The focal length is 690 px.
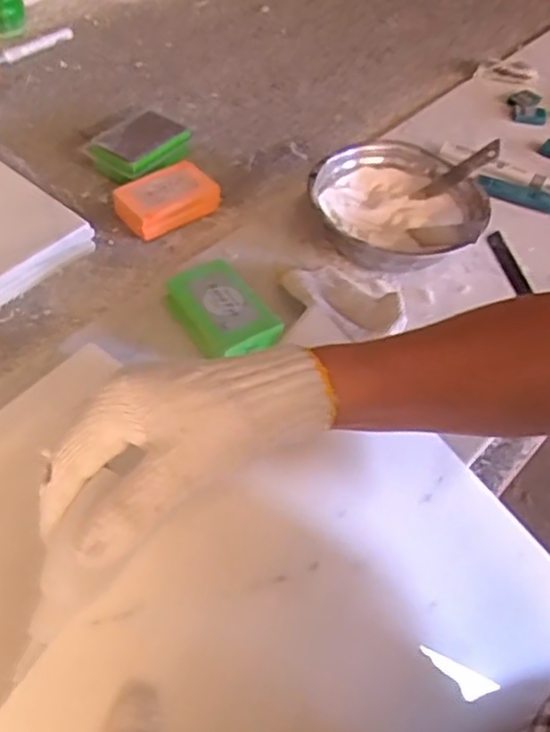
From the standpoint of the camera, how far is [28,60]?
0.847 metres

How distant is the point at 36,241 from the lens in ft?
2.010

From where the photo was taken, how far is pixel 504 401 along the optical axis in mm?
369

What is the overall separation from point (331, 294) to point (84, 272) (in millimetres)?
228

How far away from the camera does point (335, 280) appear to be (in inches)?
24.11

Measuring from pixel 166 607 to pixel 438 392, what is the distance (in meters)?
0.178

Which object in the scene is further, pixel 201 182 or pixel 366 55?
pixel 366 55

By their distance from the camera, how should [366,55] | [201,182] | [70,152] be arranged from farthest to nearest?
[366,55]
[70,152]
[201,182]

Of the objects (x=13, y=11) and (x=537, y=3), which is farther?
(x=537, y=3)

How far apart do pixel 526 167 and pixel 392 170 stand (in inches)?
6.62

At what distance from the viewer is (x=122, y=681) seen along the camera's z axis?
0.331 metres

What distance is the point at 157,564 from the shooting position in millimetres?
354

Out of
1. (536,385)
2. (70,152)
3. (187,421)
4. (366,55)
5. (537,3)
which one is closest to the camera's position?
(187,421)

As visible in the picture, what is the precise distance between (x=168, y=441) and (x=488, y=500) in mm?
279

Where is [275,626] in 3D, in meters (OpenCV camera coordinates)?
(-0.001, 0.144, 0.384)

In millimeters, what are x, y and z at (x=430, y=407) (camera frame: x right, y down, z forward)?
(77, 21, 366)

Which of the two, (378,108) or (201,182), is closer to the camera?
(201,182)

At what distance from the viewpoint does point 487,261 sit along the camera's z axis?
692 millimetres

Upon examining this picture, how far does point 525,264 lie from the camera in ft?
2.316

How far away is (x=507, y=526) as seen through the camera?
0.503m

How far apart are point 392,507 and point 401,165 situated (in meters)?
0.400

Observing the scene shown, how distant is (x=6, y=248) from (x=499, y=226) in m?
0.484

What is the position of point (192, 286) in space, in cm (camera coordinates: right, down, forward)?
(-7.2, -6.7, 57.6)
